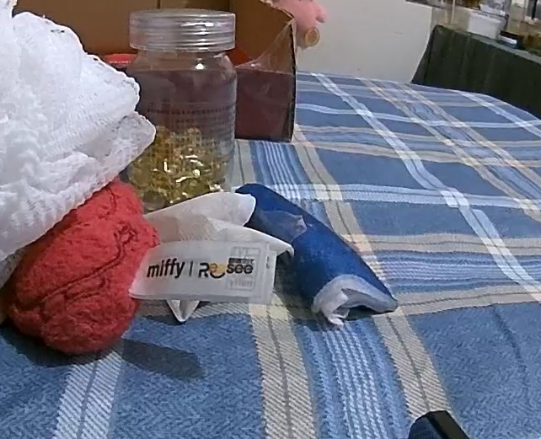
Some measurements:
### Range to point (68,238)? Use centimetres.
It's about 12.1 cm away.

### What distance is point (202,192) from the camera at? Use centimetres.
20.5 cm.

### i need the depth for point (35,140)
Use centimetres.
It's about 10.7 cm away.

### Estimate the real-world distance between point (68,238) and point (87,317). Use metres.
Best guess: 0.020 m.

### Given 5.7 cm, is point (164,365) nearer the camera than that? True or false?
false

